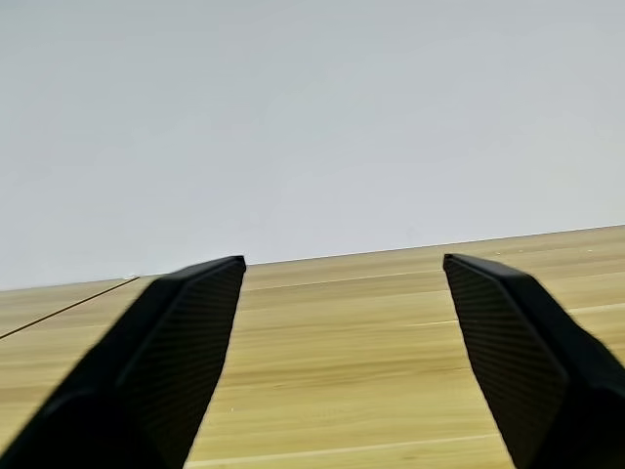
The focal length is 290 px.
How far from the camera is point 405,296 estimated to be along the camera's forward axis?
0.511 meters

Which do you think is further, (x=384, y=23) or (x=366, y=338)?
(x=384, y=23)

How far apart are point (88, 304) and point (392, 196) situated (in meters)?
0.641

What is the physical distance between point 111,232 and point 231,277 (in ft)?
2.242

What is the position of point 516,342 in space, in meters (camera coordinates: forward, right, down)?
(0.062, 0.041, 0.019)

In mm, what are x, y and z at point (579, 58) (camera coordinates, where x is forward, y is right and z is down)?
(533, 474, -356)

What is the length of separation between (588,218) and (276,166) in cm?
66.0

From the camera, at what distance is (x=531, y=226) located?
24.71 inches

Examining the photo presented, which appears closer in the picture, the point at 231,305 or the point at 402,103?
the point at 231,305

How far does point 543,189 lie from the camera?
603mm

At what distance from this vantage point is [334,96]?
55.5cm

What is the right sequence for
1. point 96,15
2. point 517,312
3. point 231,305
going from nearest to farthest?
point 517,312 < point 231,305 < point 96,15

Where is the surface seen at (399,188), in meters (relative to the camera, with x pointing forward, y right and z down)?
(0.605, 0.160, -0.130)

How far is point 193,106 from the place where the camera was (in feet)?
1.846

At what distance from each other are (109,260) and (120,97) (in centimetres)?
33.3

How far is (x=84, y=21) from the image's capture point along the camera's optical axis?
523 mm

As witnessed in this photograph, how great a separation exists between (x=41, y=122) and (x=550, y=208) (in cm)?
102.5

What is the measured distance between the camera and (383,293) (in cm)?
53.5

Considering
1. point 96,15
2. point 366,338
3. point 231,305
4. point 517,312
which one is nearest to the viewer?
point 517,312

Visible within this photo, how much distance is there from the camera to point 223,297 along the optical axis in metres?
0.084

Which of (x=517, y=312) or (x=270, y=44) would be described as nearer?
(x=517, y=312)

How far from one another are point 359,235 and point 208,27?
0.475 m

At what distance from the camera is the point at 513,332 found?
63 mm
